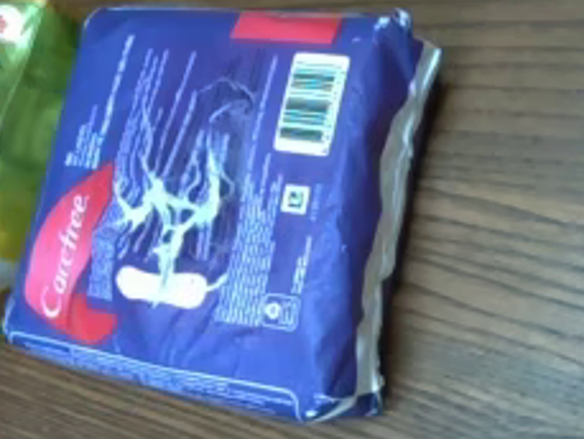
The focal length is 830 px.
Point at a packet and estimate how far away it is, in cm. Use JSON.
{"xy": [223, 195], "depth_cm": 25.6}
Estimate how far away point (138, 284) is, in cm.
25.7
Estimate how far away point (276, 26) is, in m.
0.269
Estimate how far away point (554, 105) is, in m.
0.290
